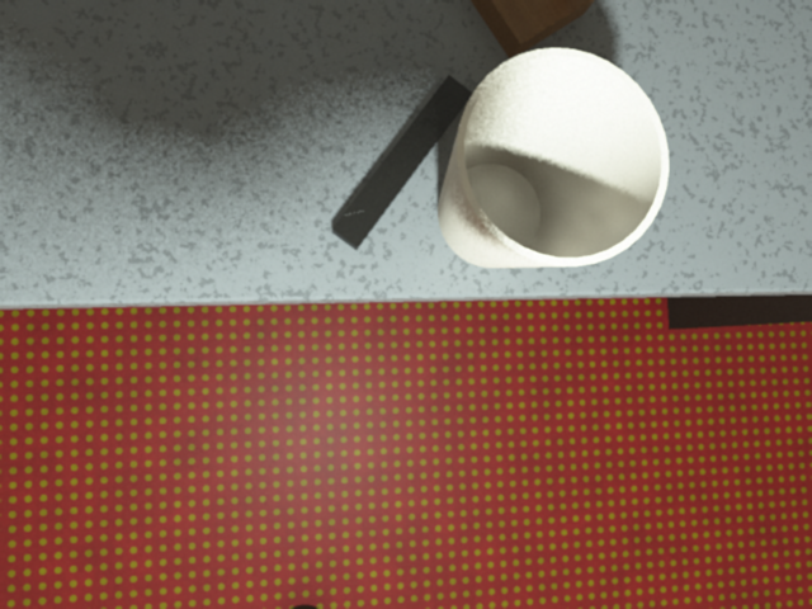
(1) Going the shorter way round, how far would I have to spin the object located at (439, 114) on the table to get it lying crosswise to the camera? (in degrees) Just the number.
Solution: 54
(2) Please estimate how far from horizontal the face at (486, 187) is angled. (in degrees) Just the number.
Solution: 0
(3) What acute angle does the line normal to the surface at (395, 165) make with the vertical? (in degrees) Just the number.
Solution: 0
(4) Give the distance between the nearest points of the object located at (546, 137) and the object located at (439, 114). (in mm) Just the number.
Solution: 17
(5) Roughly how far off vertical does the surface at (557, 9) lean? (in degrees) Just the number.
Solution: 90
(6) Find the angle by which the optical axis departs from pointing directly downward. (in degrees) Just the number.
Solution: 9
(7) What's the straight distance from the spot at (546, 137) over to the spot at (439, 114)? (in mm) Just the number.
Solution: 65
